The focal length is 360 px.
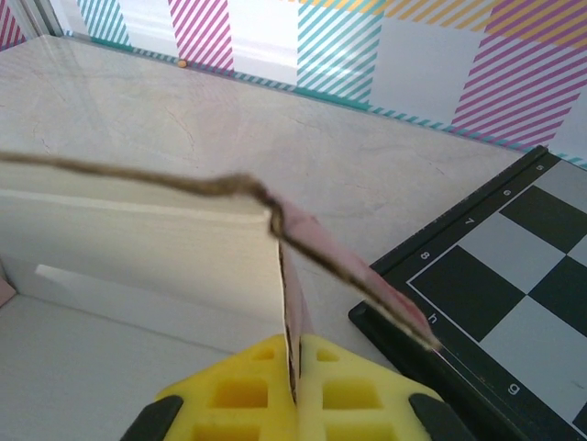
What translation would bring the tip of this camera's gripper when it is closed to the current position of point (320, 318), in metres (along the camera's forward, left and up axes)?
(0.118, -0.017, -0.021)

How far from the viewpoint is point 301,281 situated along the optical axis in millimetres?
228

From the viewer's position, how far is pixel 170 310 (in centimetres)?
21.5

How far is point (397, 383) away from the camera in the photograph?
6.7 cm

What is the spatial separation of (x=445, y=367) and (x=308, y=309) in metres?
0.084

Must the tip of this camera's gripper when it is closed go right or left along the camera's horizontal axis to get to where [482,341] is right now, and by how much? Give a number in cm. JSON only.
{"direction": "right", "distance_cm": 8.4}

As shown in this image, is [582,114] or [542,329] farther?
[582,114]

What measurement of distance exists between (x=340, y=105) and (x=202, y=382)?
1.250 feet

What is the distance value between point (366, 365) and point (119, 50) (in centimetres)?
57.9

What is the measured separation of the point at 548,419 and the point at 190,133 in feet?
1.058

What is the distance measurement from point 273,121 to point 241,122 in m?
0.031

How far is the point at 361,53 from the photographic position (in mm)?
359

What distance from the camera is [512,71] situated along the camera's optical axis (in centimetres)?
30.8

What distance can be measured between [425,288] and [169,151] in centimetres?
24.6

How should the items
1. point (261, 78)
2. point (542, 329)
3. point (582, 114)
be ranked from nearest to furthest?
1. point (542, 329)
2. point (582, 114)
3. point (261, 78)

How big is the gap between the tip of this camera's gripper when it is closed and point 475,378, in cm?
9.8

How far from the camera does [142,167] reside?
0.307m

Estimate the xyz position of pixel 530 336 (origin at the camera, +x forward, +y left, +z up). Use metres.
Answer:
(0.159, -0.107, -0.051)

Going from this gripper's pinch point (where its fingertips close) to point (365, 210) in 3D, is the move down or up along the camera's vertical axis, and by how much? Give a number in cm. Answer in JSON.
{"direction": "up", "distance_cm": 4.3}

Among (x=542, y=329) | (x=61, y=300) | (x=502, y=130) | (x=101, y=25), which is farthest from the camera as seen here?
(x=101, y=25)

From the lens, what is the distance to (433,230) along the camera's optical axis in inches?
7.94

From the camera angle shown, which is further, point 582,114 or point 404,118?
point 404,118

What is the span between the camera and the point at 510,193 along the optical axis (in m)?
0.221

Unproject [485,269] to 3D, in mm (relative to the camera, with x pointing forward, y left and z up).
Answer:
(184, -101, -24)

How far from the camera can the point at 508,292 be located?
174 mm

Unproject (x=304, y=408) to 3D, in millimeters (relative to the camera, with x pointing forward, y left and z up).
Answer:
(60, -3, -31)

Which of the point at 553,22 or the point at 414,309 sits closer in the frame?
the point at 414,309
